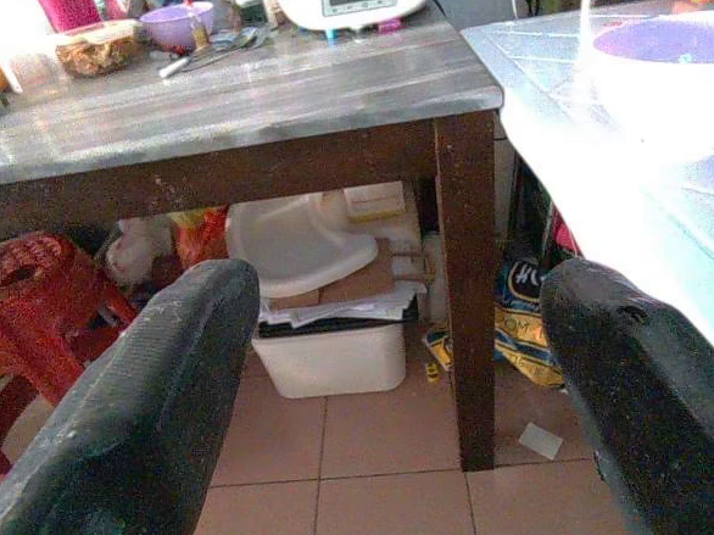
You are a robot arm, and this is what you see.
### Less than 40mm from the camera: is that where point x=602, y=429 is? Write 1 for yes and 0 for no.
0

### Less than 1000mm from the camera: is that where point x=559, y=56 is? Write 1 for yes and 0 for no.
1

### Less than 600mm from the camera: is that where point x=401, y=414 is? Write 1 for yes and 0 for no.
0

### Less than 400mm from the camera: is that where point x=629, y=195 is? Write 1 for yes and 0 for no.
1

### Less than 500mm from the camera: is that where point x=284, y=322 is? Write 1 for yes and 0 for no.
0

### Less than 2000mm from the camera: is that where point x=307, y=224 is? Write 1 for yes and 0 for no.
1

